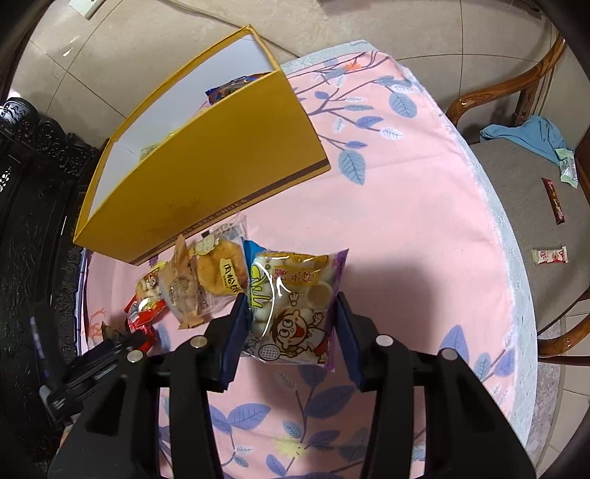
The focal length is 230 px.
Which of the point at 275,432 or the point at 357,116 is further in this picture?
the point at 357,116

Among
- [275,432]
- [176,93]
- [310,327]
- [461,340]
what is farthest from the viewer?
[176,93]

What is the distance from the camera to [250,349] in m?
0.104

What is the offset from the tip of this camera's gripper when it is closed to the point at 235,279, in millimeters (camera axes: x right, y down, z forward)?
(-51, -3, 61)

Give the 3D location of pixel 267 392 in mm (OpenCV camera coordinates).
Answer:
(-23, 136, 170)

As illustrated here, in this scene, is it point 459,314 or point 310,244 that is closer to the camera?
point 459,314

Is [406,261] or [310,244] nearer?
[406,261]

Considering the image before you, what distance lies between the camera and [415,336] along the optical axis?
0.466ft

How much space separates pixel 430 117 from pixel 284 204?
19.0 centimetres

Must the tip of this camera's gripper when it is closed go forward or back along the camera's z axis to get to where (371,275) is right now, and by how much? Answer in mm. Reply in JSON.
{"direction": "forward", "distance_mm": 42}

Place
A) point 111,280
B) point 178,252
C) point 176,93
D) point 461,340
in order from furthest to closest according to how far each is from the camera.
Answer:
1. point 111,280
2. point 176,93
3. point 178,252
4. point 461,340

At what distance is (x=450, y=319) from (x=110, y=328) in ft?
1.417

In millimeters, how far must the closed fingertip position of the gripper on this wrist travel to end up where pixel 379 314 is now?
74

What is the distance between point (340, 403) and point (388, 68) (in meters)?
0.396

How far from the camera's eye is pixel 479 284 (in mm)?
131

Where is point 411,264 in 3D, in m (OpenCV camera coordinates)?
(0.093, 0.018, 0.160)

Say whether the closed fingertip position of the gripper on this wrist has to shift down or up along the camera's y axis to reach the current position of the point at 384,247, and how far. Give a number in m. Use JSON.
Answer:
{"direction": "up", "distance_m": 0.032}

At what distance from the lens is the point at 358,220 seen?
0.621 feet

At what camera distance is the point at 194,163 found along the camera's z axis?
16.2 cm

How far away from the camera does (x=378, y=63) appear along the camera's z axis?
0.241 metres

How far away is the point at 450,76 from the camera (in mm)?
350

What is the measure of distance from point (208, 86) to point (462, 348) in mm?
450

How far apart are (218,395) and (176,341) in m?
0.084

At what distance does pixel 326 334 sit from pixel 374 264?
9.1 centimetres

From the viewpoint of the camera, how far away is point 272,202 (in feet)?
0.757

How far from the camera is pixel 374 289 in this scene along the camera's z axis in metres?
0.167

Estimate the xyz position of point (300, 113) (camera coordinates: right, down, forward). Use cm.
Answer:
(0.6, -9.3, 14.7)
